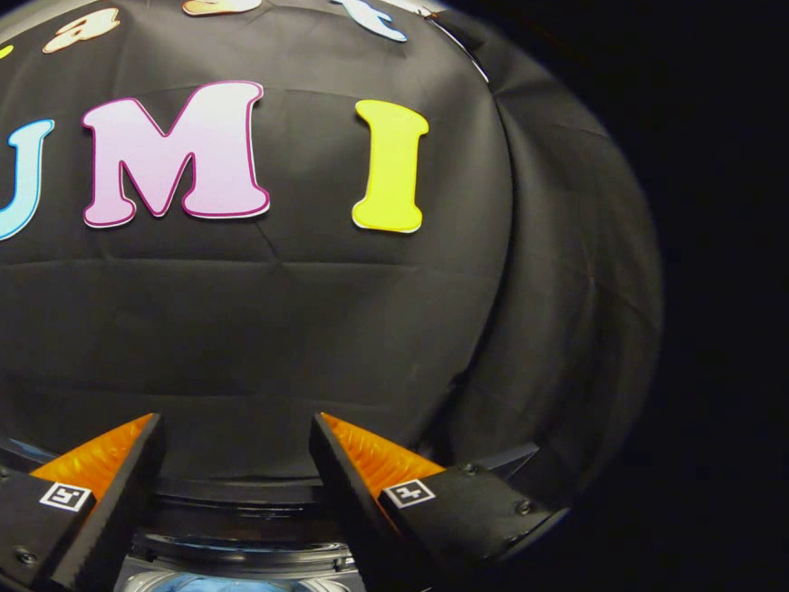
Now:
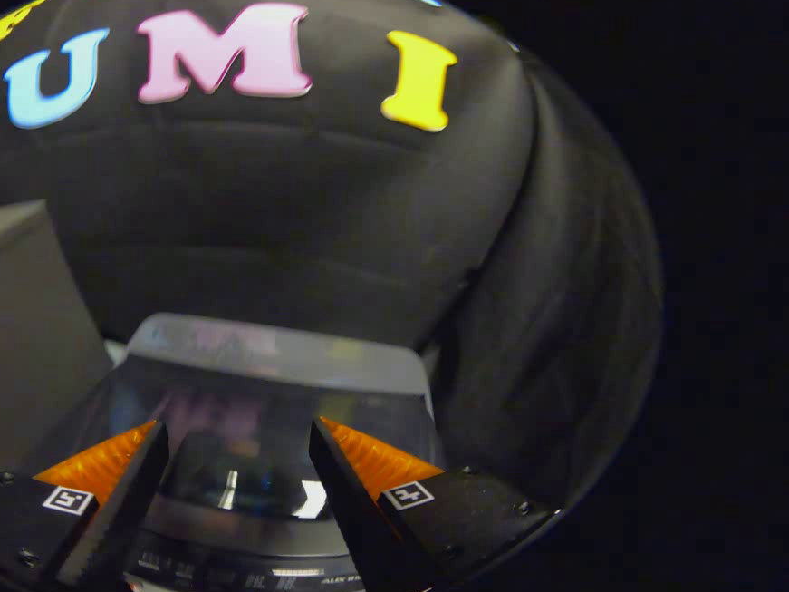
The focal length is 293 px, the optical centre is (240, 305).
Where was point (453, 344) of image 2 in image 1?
[445, 444]
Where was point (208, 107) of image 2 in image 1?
[159, 237]
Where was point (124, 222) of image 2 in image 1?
[82, 365]
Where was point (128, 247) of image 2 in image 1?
[89, 389]
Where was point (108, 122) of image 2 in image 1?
[56, 252]
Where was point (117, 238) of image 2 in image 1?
[77, 380]
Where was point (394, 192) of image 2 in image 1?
[371, 316]
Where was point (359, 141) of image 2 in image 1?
[328, 265]
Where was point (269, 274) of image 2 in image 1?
[242, 418]
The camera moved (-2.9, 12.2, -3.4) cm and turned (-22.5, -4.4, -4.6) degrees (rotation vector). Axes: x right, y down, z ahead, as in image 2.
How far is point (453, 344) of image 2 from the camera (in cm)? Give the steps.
Match in image 1: (445, 444)
Lens distortion: too large to triangulate
Depth by eye ~ 67.0 cm
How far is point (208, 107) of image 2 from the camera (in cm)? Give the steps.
Match in image 1: (159, 237)
Lens distortion: too large to triangulate
Depth by eye ~ 44.3 cm
